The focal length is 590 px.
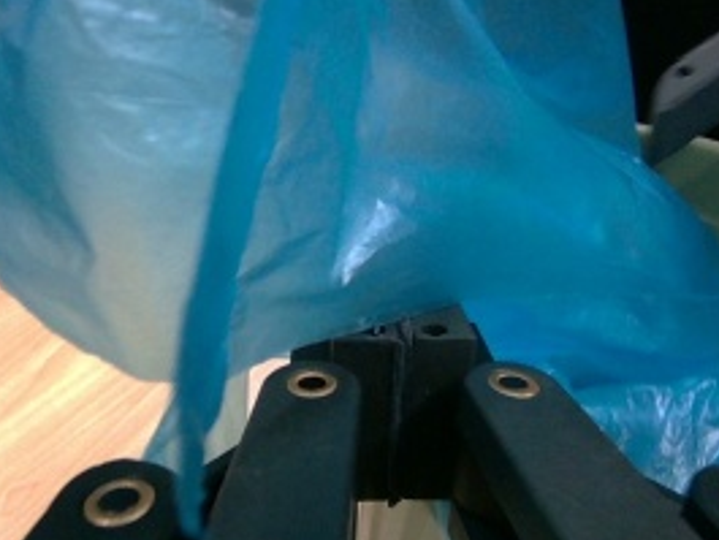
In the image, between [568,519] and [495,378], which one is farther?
[495,378]

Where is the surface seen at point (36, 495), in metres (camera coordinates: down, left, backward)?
(0.121, 0.173, -0.303)

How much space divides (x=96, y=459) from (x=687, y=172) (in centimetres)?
32.9

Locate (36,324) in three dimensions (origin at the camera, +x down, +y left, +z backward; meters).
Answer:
(0.036, 0.217, -0.382)

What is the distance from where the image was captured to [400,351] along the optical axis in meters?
0.081

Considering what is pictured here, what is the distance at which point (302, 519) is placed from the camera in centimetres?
5.2

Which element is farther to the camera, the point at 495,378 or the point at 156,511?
the point at 495,378

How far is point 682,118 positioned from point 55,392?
35.0 centimetres

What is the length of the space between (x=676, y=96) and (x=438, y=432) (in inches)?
4.07

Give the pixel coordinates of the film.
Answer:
(400, 150)

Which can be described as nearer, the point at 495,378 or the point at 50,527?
the point at 50,527

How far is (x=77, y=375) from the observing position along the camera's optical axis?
358 millimetres

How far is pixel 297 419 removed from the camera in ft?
0.217

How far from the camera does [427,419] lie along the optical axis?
0.083 metres

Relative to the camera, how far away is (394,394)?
8.2cm

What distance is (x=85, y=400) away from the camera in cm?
34.6

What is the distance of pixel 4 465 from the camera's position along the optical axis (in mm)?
311

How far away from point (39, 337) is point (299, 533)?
384mm
